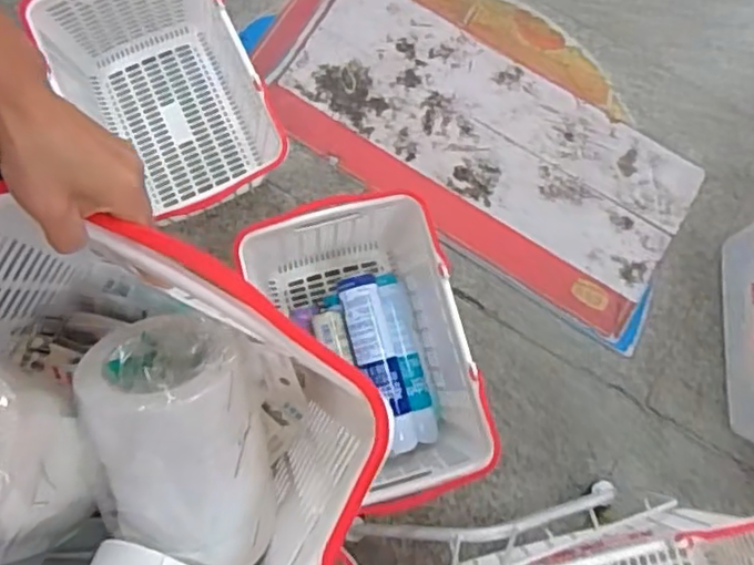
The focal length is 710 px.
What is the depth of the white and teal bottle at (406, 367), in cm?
119.3
